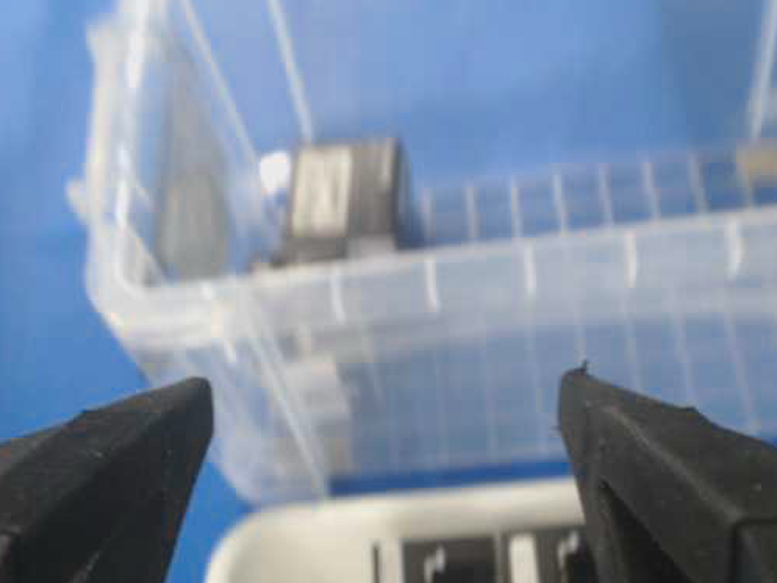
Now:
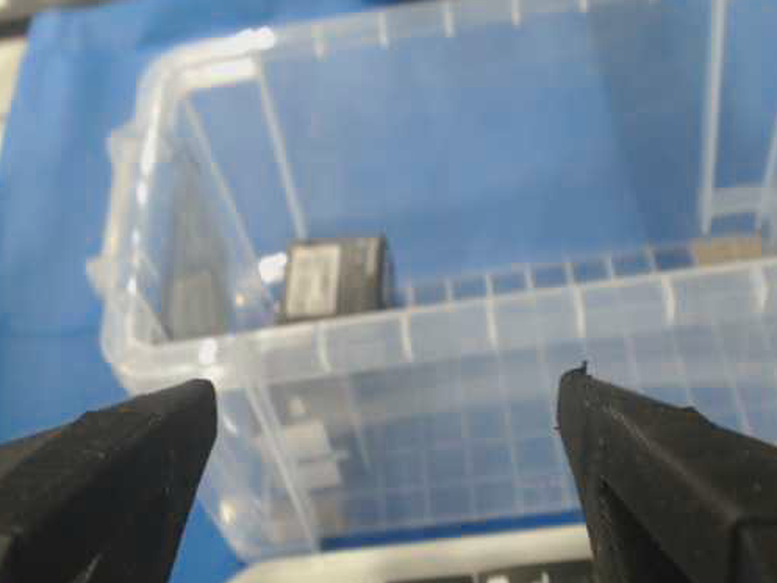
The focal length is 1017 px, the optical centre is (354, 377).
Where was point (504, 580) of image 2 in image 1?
[528, 541]
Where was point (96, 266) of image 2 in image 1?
[79, 190]
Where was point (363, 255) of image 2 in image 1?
[377, 165]
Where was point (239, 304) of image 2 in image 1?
[240, 215]
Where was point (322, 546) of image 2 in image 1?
[332, 489]
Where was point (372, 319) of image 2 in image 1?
[394, 266]
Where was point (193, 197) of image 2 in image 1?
[187, 100]
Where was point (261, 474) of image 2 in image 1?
[266, 418]
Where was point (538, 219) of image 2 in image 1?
[571, 120]
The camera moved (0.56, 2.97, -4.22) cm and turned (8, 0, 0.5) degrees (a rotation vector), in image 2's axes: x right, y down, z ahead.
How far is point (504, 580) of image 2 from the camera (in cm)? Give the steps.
Match in image 1: (528, 541)
Lens distortion: small
With the camera's turn undone = (528, 541) rotated by (-8, 0, -0.5) degrees = (536, 689)
Parallax in y = 689 - 580 = 109 px
Pixels from centre = 689 - 377 = 312 px
Depth = (focal length * move down - pixels from centre * move ahead) / parallax = (1017 * 2.97 - 312 * (-4.22)) / 109 = (3020.49 - (-1316.64)) / 109 = 4337.13 / 109 = 39.8 cm
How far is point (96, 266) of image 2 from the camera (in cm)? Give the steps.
Match in image 1: (79, 190)
Lens distortion: small
With the camera's turn undone = (79, 190) rotated by (-8, 0, -0.5) degrees = (82, 336)
Parallax in y = 336 - 266 = 70 px
Pixels from centre = 336 - 377 = -41 px
Depth = (focal length * move down - pixels from centre * move ahead) / parallax = (1017 * 2.97 - (-41) * (-4.22)) / 70 = (3020.49 - 173.02) / 70 = 2847.47 / 70 = 40.7 cm
